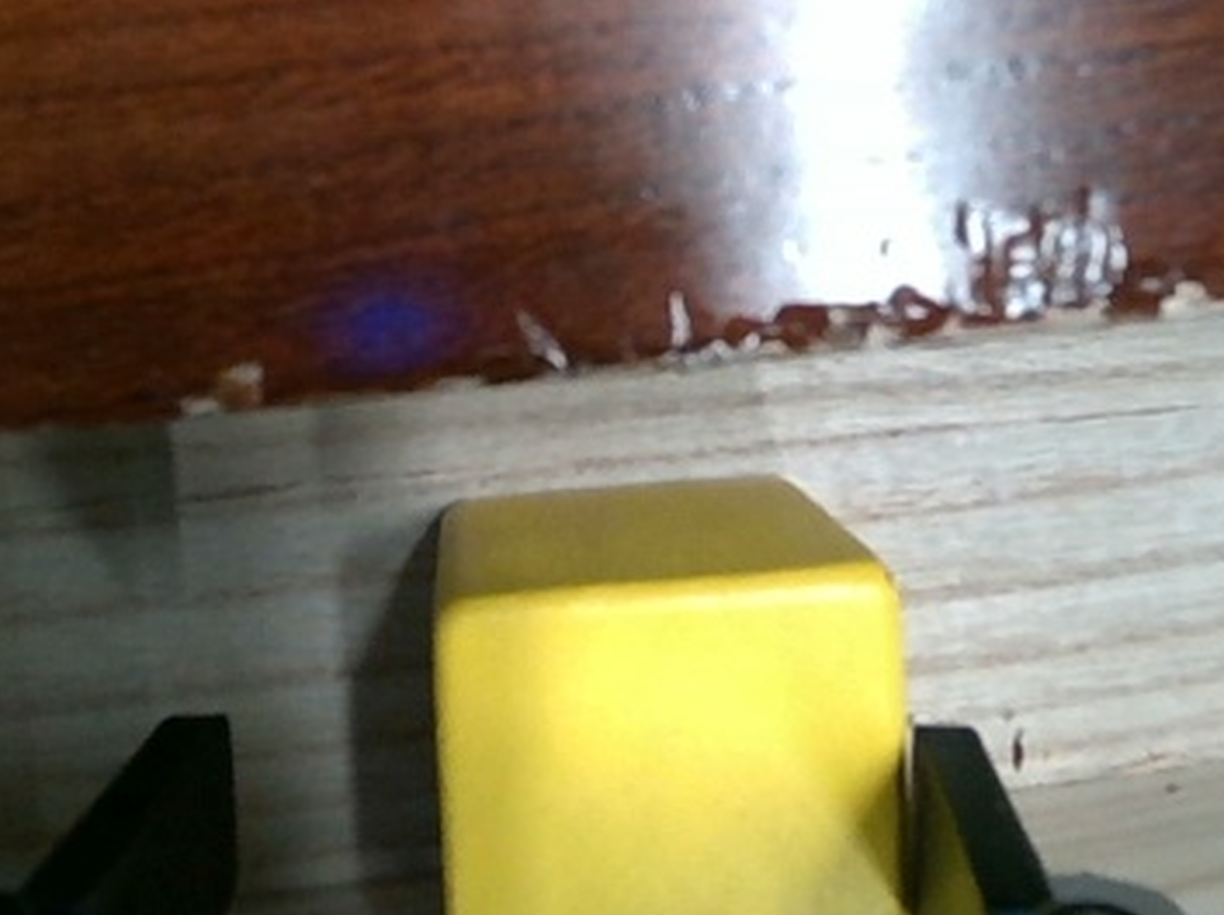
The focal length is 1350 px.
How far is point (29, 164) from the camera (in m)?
0.091
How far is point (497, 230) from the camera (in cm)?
9.5
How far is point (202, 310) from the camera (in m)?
0.092
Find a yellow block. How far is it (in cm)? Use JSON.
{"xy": [674, 712], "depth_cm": 13.9}
